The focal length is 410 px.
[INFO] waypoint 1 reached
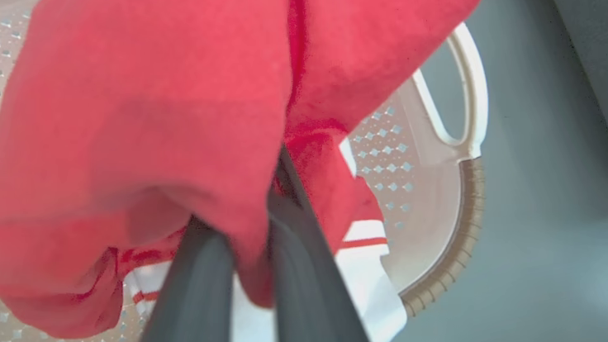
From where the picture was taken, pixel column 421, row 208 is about 23.8 cm away.
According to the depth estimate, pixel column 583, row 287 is 44.7 cm from the camera.
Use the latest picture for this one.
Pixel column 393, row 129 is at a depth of 25.4 cm.
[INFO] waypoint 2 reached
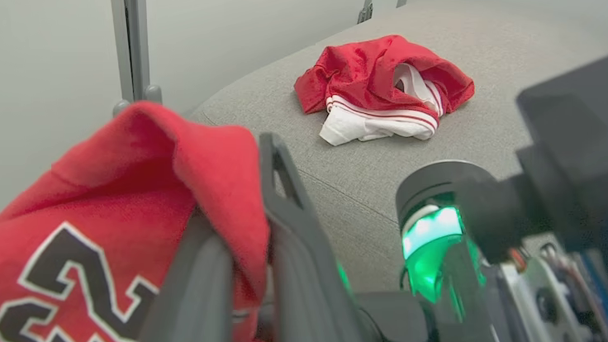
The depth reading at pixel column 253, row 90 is 58.6 cm.
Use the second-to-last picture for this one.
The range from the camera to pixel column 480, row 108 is 19.5 cm.
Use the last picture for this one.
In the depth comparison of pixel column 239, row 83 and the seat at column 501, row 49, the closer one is pixel column 239, row 83.
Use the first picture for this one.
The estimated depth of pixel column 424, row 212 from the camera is 23.5 cm.
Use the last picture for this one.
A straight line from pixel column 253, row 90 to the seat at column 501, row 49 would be 53.5 cm long.
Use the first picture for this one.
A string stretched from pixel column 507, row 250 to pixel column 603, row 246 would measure 12.4 cm.
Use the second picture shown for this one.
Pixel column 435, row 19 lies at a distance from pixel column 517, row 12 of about 35.2 cm.
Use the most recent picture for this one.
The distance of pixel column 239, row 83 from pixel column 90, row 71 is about 26.1 cm.
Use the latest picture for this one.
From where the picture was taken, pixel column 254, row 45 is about 102.9 cm away.
